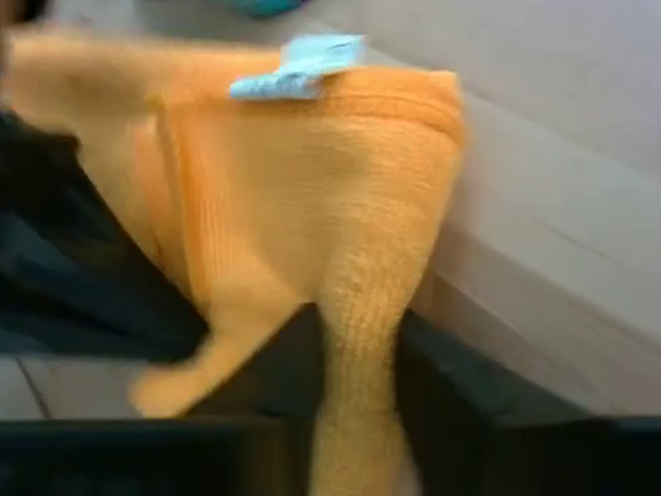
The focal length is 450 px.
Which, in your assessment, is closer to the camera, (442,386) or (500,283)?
(442,386)

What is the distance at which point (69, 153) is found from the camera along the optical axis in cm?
13.9

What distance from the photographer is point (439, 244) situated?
0.115 meters

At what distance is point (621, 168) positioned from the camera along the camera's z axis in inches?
3.97

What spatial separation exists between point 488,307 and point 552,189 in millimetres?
32

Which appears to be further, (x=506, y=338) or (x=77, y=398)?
(x=77, y=398)

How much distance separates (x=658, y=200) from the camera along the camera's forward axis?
0.097 metres

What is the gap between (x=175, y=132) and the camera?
127 mm

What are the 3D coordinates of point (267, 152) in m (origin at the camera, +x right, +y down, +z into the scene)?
(-0.016, -0.025, 0.116)

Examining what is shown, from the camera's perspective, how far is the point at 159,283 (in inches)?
4.93

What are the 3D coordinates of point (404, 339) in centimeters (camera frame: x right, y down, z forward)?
(1.5, 1.8, 9.1)

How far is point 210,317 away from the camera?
0.406ft

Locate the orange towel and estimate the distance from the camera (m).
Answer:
(357, 298), 0.098 m

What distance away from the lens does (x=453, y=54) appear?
0.125 m

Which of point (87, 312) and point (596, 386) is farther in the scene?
point (87, 312)

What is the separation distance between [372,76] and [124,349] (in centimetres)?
9.6

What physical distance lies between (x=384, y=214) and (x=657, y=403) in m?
0.066

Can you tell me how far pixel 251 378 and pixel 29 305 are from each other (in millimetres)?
83
